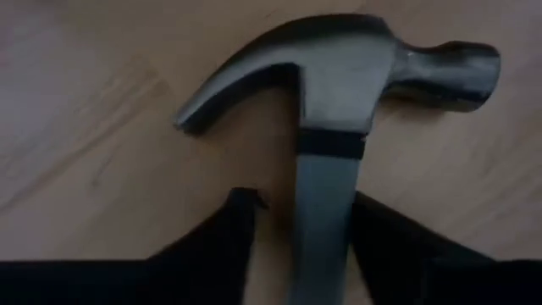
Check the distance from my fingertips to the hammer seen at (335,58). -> Roughly 0.059 m.
